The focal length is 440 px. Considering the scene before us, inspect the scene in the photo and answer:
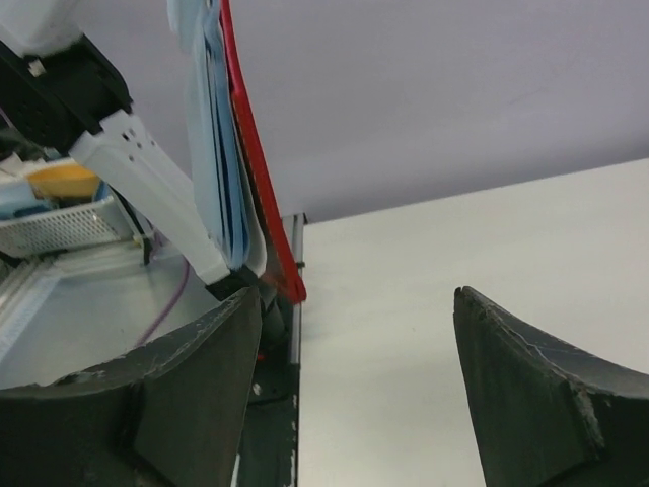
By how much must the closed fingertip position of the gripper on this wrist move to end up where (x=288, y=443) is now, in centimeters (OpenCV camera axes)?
(-4.9, 19.9, 32.6)

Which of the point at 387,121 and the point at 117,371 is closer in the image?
the point at 117,371

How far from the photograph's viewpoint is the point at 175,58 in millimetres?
690

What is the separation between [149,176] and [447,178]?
0.542m

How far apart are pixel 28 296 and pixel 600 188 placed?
1026 mm

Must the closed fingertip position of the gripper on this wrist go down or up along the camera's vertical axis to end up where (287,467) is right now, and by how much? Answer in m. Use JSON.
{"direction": "down", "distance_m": 0.214}

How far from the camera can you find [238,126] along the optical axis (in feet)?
0.347

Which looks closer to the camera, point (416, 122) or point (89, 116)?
point (89, 116)

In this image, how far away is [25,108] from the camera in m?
0.411

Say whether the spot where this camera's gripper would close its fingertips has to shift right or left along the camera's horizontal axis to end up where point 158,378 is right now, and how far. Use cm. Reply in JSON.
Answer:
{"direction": "left", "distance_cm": 3.9}

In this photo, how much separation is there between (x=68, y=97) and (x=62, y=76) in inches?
0.91

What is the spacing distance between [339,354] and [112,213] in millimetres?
554

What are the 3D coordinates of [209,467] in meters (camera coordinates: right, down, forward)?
(-0.026, 0.050, 0.100)

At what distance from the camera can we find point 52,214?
0.850 metres

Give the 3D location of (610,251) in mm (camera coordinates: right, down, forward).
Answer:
(409, 11, 590)

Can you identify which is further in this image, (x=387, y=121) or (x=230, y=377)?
(x=387, y=121)

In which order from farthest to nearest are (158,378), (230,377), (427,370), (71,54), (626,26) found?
1. (626,26)
2. (427,370)
3. (71,54)
4. (230,377)
5. (158,378)

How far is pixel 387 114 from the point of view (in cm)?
74.2

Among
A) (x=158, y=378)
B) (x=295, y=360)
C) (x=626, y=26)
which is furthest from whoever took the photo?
(x=626, y=26)

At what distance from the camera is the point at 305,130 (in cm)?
76.2

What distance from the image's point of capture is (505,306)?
0.555 metres

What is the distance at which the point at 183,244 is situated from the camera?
489 millimetres

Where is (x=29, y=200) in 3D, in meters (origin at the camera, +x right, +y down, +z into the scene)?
(-0.581, -0.085, 0.915)

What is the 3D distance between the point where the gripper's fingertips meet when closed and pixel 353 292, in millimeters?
500

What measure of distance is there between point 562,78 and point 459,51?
0.613 ft

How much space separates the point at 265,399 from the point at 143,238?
47.1 cm

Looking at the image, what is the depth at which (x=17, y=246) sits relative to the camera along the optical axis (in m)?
0.915
